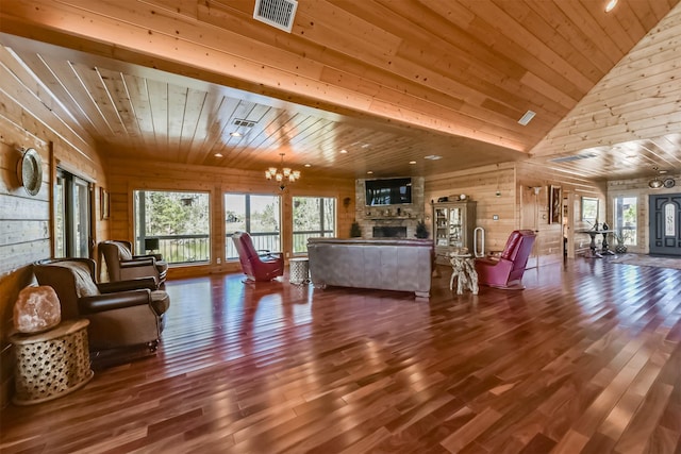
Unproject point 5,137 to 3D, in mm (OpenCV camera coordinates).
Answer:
(-2523, -674, 2215)

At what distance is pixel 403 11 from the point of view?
2.72 m

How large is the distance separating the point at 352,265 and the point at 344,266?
6.6 inches

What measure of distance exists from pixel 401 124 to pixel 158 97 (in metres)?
3.00

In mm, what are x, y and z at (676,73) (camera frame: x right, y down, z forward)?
(4802, -2192, 4203)

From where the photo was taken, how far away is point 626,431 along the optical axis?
1745 millimetres

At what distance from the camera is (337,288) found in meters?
5.49

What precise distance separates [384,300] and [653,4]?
523 cm

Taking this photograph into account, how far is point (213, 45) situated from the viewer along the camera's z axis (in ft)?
8.39

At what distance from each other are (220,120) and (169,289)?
134 inches

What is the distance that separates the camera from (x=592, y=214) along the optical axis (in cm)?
1024

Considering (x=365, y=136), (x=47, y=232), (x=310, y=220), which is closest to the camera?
(x=47, y=232)

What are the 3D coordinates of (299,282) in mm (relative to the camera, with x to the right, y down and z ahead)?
(-816, 1102, 5852)

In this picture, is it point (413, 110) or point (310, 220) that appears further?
point (310, 220)

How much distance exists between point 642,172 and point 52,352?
1336 cm

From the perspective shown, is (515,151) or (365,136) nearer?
(365,136)

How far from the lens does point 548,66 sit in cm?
405

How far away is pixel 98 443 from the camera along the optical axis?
169 centimetres

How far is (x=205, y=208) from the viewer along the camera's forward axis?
743 cm

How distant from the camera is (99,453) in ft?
5.32

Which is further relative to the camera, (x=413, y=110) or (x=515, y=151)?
(x=515, y=151)

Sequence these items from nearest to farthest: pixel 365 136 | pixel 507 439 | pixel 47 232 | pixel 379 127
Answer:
pixel 507 439 → pixel 47 232 → pixel 379 127 → pixel 365 136

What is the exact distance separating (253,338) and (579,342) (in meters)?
3.37
